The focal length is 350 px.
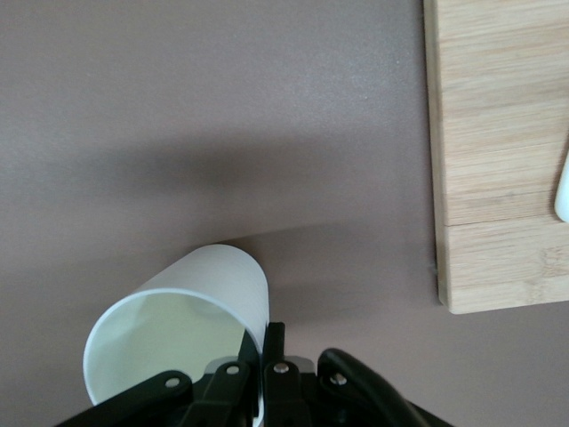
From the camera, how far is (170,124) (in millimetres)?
187

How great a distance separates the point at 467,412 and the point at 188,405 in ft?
0.695

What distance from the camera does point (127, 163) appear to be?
0.192 metres

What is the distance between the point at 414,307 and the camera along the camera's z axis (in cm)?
21.3

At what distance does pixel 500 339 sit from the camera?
21.9 centimetres

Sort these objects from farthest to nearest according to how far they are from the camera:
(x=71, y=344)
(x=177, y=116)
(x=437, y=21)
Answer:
(x=71, y=344)
(x=177, y=116)
(x=437, y=21)

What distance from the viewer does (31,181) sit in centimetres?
19.5

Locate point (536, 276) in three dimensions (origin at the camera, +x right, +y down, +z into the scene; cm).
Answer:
(14.1, 3.4, 19.2)

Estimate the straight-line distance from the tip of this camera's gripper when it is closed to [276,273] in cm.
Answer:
5.1

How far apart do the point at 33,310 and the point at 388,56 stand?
0.848ft

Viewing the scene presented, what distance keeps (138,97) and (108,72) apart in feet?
0.063

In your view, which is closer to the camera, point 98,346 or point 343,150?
point 98,346

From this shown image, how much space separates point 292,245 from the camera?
0.204 metres

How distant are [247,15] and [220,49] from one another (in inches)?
0.86

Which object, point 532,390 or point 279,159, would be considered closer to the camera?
point 279,159

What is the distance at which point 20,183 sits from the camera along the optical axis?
0.640 feet

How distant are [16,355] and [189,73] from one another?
0.211 m

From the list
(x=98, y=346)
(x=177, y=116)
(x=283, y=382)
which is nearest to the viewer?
(x=283, y=382)

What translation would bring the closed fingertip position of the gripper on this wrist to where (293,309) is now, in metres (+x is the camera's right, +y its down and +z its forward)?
(0.015, -0.001, 0.050)

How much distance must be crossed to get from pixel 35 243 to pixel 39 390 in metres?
0.105

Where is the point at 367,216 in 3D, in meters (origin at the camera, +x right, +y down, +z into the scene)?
(0.047, 0.001, 0.199)

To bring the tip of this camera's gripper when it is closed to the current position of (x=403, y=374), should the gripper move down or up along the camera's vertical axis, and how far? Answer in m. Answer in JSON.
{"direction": "down", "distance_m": 0.046}

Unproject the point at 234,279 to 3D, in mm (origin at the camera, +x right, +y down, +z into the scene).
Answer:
(-23, 29, 155)

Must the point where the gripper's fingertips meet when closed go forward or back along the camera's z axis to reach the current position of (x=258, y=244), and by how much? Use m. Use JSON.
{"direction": "forward", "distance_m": 0.040}

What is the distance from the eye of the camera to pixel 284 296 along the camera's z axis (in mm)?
212

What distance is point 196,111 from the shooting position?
0.186 metres

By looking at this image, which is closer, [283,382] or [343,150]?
[283,382]
